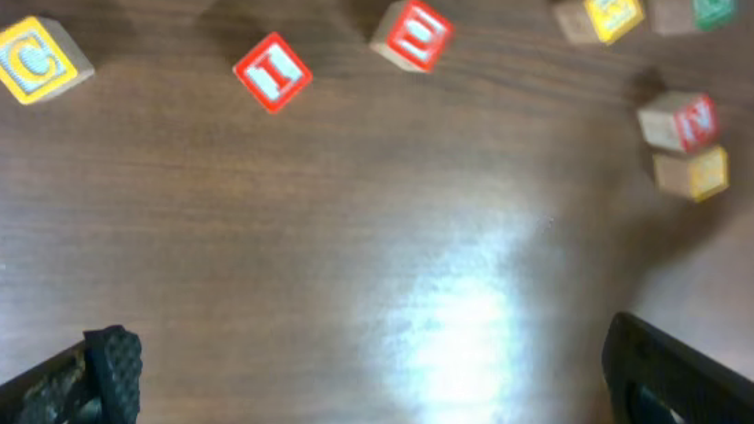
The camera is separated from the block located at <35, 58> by 203 millimeters.
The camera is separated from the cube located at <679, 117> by 309 millimeters.
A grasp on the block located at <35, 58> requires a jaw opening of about 35 millimeters.
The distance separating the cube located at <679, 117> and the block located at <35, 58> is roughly 388 millimeters.
